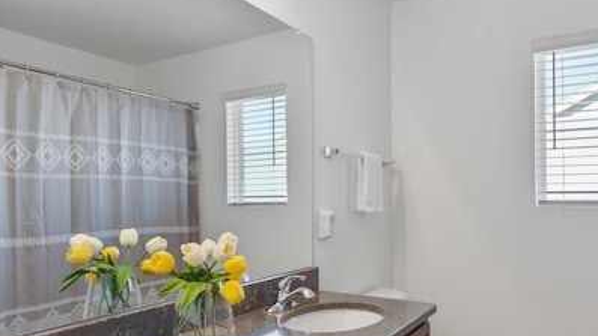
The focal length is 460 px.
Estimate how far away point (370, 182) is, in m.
2.346
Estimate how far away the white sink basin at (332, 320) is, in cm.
173.6
